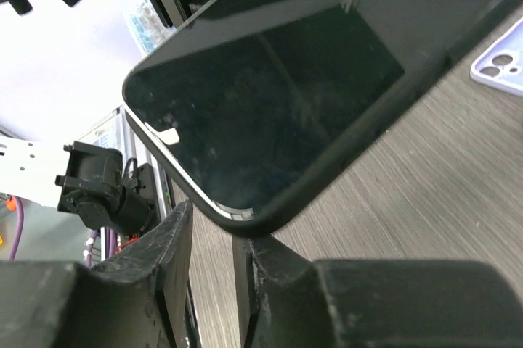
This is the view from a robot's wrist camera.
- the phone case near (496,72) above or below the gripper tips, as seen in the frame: above
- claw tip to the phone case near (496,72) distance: 370 millimeters
